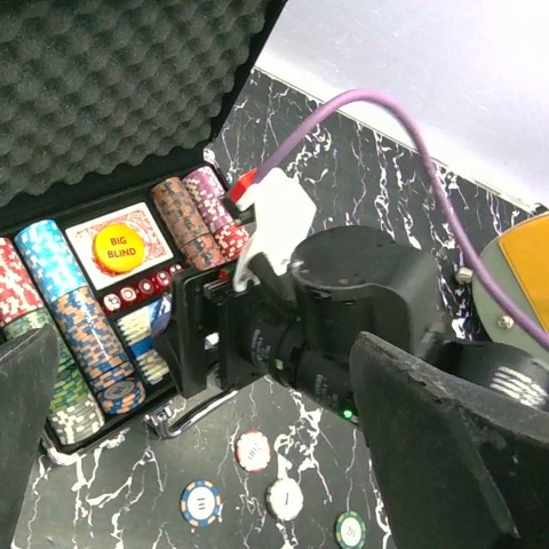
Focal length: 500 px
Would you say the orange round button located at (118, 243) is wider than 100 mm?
no
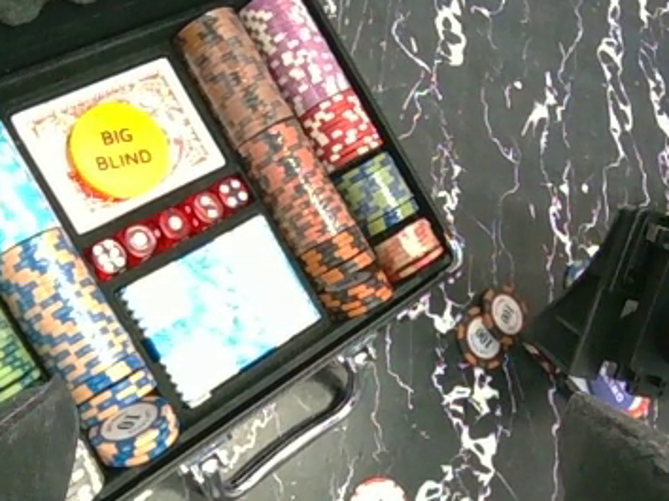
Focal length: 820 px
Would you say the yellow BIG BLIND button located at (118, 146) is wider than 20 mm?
yes
